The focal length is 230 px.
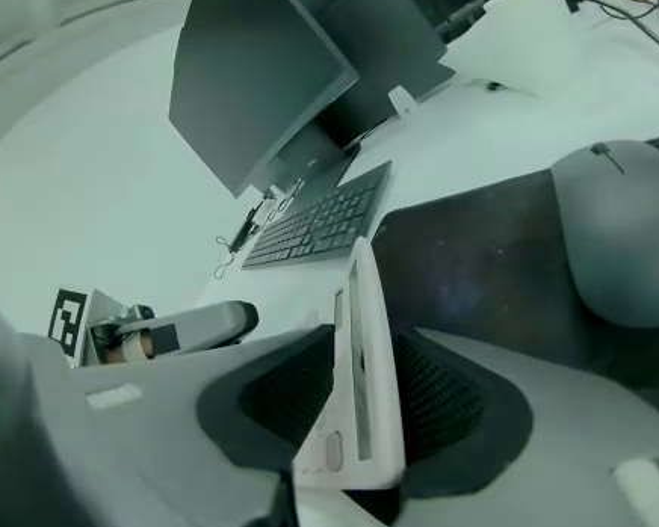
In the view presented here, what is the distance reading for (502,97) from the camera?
16.7 cm

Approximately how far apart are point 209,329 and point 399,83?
1.501 feet

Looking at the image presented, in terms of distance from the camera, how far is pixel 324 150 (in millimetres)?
448

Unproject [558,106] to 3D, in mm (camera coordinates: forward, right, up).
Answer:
(102, 188, 125)

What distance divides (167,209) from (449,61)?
126.6 centimetres

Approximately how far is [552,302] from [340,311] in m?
0.12

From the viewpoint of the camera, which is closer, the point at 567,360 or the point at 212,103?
the point at 567,360

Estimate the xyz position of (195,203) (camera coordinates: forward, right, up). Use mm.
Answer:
(1083, -685, 279)

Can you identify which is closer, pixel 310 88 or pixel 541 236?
pixel 541 236

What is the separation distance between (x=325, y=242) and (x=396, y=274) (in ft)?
0.37

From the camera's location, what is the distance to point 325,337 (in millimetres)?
111

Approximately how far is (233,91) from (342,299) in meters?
0.41

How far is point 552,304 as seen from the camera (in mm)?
71

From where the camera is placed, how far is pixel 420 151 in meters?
0.24

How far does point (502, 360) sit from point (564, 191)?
0.08m

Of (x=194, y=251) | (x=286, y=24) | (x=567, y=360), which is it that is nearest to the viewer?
(x=567, y=360)

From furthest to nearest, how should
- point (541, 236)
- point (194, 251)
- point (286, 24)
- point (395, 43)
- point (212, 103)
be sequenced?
point (194, 251) > point (212, 103) > point (395, 43) > point (286, 24) > point (541, 236)

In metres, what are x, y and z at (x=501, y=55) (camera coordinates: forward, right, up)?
(0.129, 0.168, 0.208)

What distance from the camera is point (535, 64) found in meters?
0.10

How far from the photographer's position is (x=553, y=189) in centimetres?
8.7

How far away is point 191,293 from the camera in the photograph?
1.15 m

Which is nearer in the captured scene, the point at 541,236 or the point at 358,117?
the point at 541,236

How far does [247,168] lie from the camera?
1.619 feet
